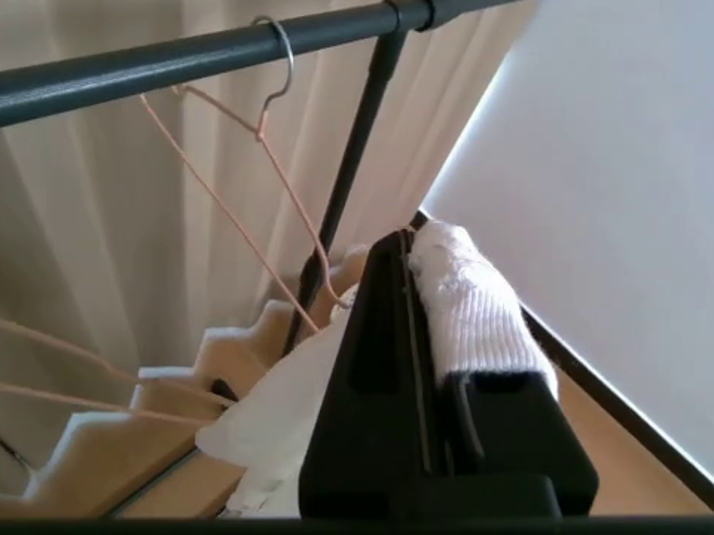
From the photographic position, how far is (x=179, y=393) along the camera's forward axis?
1.390 meters

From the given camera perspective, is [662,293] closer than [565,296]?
Yes

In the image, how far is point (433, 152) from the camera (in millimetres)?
1625

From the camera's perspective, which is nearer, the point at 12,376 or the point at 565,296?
the point at 12,376

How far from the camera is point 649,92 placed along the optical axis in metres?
1.172

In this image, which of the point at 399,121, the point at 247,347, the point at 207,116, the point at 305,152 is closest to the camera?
the point at 207,116

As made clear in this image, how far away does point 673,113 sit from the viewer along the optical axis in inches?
45.25

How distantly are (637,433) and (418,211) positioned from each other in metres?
1.111

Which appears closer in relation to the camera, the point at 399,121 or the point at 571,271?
the point at 399,121

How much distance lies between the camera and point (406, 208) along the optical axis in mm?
1869

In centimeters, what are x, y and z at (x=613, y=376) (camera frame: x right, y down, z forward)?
(86.3, 36.8, 159.2)

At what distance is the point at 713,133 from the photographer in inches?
43.26

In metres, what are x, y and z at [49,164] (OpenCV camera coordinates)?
(-0.406, -0.137, 0.663)

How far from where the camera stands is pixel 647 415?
1551mm

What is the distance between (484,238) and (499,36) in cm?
71.7

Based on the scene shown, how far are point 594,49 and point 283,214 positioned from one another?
90.7 cm

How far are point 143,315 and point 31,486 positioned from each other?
1.585 feet

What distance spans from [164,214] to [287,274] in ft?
2.113

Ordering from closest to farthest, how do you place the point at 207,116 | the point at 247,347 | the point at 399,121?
1. the point at 207,116
2. the point at 399,121
3. the point at 247,347

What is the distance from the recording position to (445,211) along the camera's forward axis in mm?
1865

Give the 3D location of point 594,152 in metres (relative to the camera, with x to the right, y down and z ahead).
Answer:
(0.667, -0.325, 1.338)

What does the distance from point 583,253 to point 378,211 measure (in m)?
0.679

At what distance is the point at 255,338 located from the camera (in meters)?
1.550
